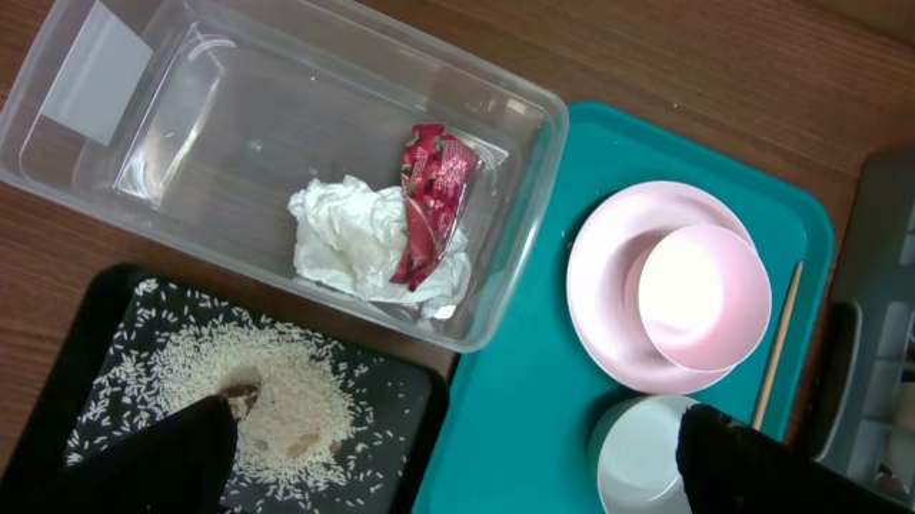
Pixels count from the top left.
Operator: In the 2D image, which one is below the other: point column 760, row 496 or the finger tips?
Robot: point column 760, row 496
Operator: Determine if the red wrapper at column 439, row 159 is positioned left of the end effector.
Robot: yes
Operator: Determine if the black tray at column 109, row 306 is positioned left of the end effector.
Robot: yes
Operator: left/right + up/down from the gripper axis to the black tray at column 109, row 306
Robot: left: 269 millimeters, down: 117 millimeters
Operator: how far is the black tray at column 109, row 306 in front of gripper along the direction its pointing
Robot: 230 millimeters
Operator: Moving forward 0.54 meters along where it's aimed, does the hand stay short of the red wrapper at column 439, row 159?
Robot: no
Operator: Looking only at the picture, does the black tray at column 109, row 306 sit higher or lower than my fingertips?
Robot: higher
